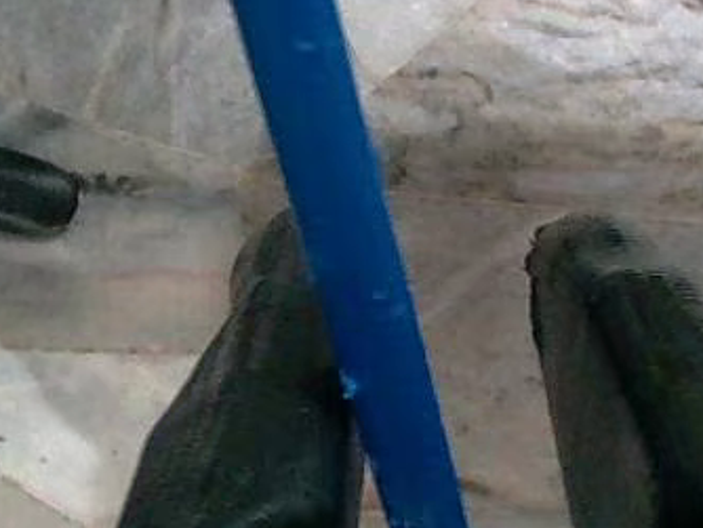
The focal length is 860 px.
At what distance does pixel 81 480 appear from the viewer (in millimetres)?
771

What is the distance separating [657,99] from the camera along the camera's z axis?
83.5 centimetres

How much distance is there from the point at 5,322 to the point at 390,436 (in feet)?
2.469

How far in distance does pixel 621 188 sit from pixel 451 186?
0.176 meters

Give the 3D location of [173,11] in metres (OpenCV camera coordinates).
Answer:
(-0.158, -0.224, 0.756)

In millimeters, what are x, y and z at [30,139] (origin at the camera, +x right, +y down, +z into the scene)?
(-278, -108, 749)

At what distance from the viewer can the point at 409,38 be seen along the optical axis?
790 mm

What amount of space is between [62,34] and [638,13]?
1.786 ft

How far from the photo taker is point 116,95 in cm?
75.4

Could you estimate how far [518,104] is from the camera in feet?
2.662

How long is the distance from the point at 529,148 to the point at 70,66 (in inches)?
16.77

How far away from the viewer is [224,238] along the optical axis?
2.535ft

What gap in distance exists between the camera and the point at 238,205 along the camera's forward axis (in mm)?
773

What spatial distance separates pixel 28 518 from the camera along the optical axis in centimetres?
76.8

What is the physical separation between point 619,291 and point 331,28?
0.119 ft

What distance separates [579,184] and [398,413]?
797 millimetres

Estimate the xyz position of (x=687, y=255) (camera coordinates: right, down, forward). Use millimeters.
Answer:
(340, -9, 853)

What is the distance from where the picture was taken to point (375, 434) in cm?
6.6
